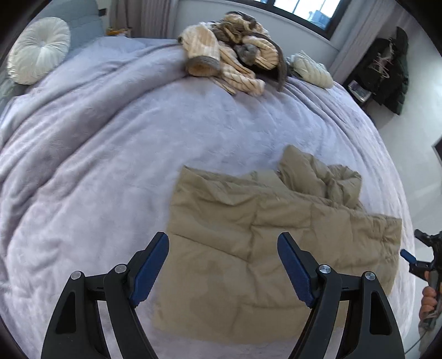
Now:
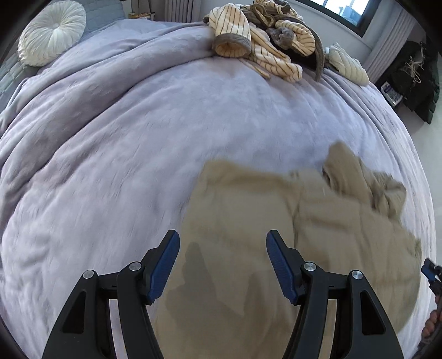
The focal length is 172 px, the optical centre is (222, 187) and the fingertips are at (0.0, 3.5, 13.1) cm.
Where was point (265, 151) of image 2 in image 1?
[231, 158]
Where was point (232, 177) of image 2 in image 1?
[202, 183]
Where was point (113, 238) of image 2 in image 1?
[119, 235]
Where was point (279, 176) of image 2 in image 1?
[239, 178]
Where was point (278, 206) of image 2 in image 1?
[239, 204]
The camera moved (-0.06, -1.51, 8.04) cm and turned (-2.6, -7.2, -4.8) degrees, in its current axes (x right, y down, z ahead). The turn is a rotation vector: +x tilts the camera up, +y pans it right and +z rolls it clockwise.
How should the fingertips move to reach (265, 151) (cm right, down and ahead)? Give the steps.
Match in image 1: (231, 158)
Lens distortion: small
Without the rotation = (231, 158) rotated by (2.6, 7.2, 4.8) degrees = (256, 151)
Disparity in x = 256 − 265 = -9 px, too small to triangulate
Estimated depth ≈ 27.1 cm
Right of the camera ≈ 7.0 cm
Down from the camera ≈ -5.9 cm
From the fingertips = (right, down, depth) − fingertips = (7.0, -5.9, 27.1) − (0.0, 3.5, 13.1) = (7.0, -9.4, 14.0) cm
Between the fingers? no
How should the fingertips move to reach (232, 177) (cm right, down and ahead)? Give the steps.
Match in image 1: (202, 183)
Lens distortion: small
Without the rotation = (202, 183) rotated by (2.6, 7.2, 4.8) degrees = (224, 174)
Disparity in x = 224 − 232 = -8 px, too small to triangulate
Estimated depth ≈ 19.4 cm
Right of the camera = (x − centre x) × depth ÷ focal length = (232 − 222) × 19.4 ÷ 172 = 1.1 cm
Down from the camera = (y − centre y) × depth ÷ focal length = (177 − 187) × 19.4 ÷ 172 = -1.1 cm
From the fingertips = (right, down, depth) − fingertips = (1.1, -1.1, 19.4) − (0.0, 3.5, 13.1) = (1.1, -4.6, 6.3) cm
Between the fingers? no
